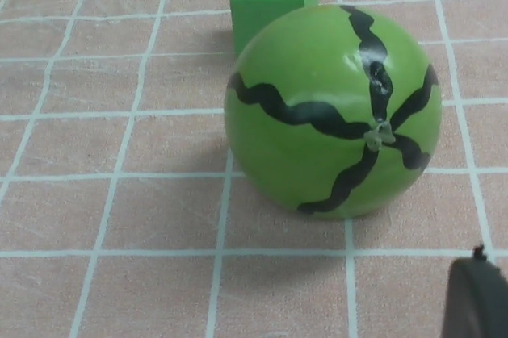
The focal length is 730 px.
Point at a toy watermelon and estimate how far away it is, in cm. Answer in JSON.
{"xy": [333, 86], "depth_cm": 23.5}
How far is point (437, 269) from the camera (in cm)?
25.9
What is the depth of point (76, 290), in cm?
27.2
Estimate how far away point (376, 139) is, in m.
0.236
